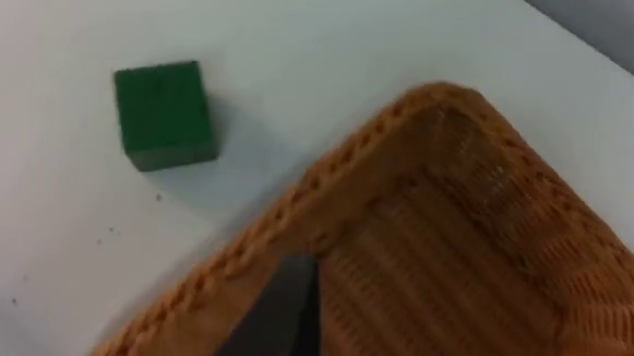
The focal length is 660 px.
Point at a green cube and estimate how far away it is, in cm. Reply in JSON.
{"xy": [165, 114], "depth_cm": 37.5}
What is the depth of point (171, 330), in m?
0.334
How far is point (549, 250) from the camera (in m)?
0.394
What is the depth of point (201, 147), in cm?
38.6
